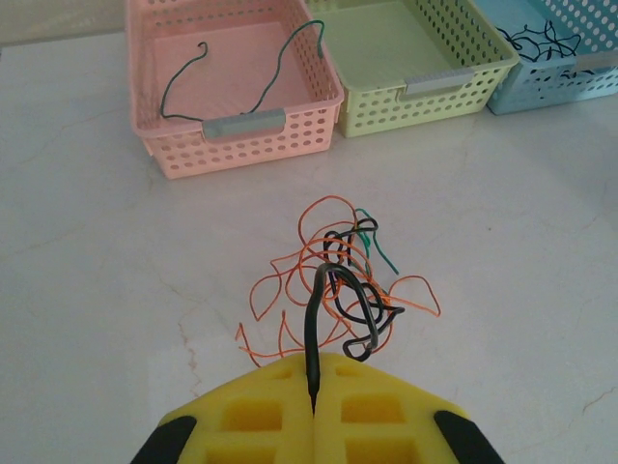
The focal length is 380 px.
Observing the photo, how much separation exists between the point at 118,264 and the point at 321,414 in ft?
1.175

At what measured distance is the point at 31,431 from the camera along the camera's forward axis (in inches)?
11.66

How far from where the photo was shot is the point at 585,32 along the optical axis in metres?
0.546

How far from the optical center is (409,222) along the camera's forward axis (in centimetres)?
40.4

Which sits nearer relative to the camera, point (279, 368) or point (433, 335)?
point (279, 368)

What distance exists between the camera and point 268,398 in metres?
0.072

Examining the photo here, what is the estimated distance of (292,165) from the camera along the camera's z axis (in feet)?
1.440

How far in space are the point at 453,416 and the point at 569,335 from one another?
0.361 meters

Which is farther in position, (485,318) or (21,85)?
(21,85)

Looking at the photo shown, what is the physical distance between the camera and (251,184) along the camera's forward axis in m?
0.424

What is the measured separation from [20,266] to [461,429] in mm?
432

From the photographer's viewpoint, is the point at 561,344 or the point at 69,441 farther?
the point at 561,344

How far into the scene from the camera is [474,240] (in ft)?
1.300

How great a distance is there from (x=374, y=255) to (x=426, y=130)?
19.3cm

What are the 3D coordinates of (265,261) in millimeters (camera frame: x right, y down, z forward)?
(-44, 30, 377)

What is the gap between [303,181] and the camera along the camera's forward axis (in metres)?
0.428

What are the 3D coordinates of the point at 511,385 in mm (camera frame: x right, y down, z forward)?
(174, 132, 324)
